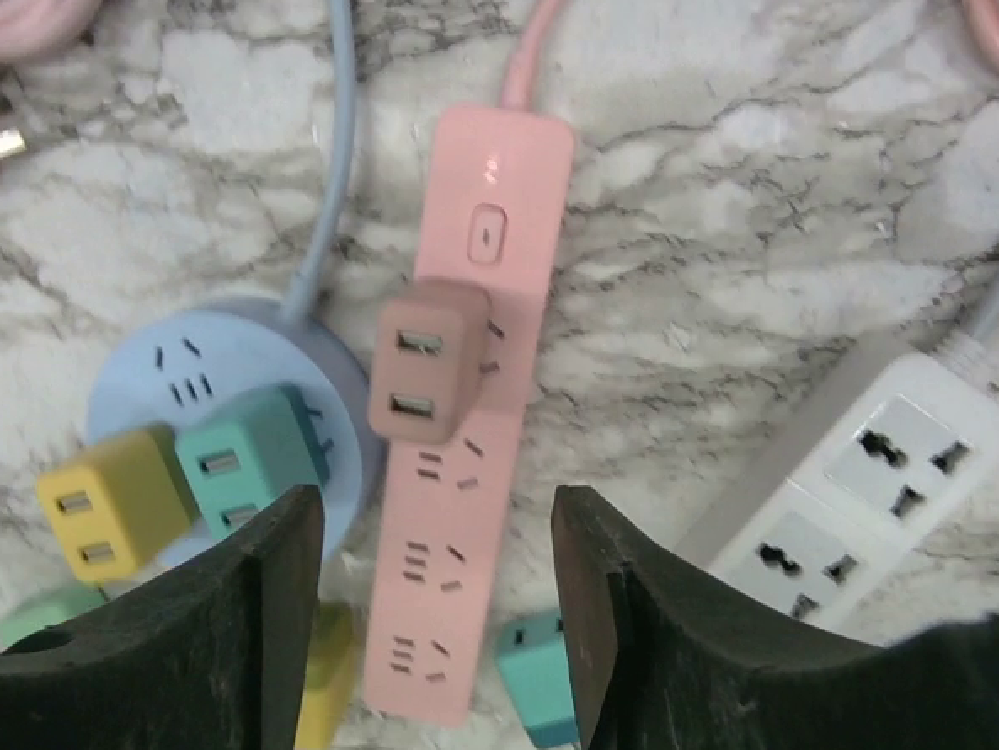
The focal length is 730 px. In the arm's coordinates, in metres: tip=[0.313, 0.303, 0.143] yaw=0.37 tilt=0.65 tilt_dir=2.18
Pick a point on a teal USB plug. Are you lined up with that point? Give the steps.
Teal USB plug: at (529, 653)
Going straight down, the gripper lands at: (502, 390)
Offset right in the image ≈ 0.010 m
Offset up in the image ≈ -0.104 m
Image right, in the arm's axes = (cos(yaw), sin(yaw)) = (cos(0.37), sin(0.37)) = (0.932, 0.362)
Image up, in the arm's axes = (-sin(yaw), cos(yaw)) = (-0.362, 0.932)
Move = offset right × image right + offset up × image up = 0.010 × (0.932, 0.362) + (-0.104) × (-0.362, 0.932) = (0.047, -0.093) m
New position = tip + move = (0.313, 0.303) + (0.047, -0.093) = (0.360, 0.210) m
Distance to move = √(0.047² + (-0.093)²) = 0.104 m
Lined up (within 0.02 m)? 0.104 ≥ 0.02, so no
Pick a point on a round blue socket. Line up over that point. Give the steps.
Round blue socket: at (223, 349)
Going straight down, the gripper lands at: (502, 390)
Offset right in the image ≈ -0.098 m
Offset up in the image ≈ 0.012 m
Image right, in the arm's axes = (cos(yaw), sin(yaw)) = (cos(0.37), sin(0.37)) = (0.932, 0.362)
Image up, in the arm's axes = (-sin(yaw), cos(yaw)) = (-0.362, 0.932)
Move = offset right × image right + offset up × image up = -0.098 × (0.932, 0.362) + 0.012 × (-0.362, 0.932) = (-0.096, -0.024) m
New position = tip + move = (0.313, 0.303) + (-0.096, -0.024) = (0.217, 0.279) m
Distance to move = √((-0.096)² + (-0.024)²) = 0.099 m
Lined up before the move (within 0.02 m)? 0.099 ≥ 0.02, so no
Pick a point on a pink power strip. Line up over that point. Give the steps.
Pink power strip: at (501, 169)
Going straight down, the gripper lands at: (502, 390)
Offset right in the image ≈ -0.001 m
Offset up in the image ≈ 0.071 m
Image right, in the arm's axes = (cos(yaw), sin(yaw)) = (cos(0.37), sin(0.37)) = (0.932, 0.362)
Image up, in the arm's axes = (-sin(yaw), cos(yaw)) = (-0.362, 0.932)
Move = offset right × image right + offset up × image up = -0.001 × (0.932, 0.362) + 0.071 × (-0.362, 0.932) = (-0.027, 0.066) m
New position = tip + move = (0.313, 0.303) + (-0.027, 0.066) = (0.286, 0.369) m
Distance to move = √((-0.027)² + 0.066²) = 0.071 m
Lined up before the move (within 0.02 m)? 0.071 ≥ 0.02, so no
